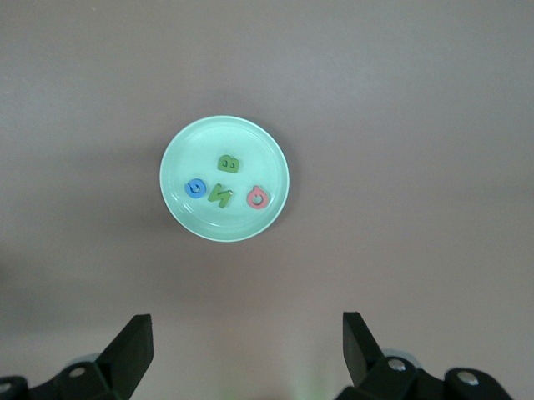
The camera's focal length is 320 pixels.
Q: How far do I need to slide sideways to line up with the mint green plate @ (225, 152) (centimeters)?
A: Looks like 5 cm left.
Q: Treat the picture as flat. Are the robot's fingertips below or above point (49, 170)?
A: The robot's fingertips appear below point (49, 170) in the picture.
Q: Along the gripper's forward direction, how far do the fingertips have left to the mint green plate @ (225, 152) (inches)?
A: I'd say 14 in.
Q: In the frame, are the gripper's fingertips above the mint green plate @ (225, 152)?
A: No.
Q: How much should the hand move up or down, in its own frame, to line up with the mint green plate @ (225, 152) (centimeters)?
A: The gripper should go 10 cm up.
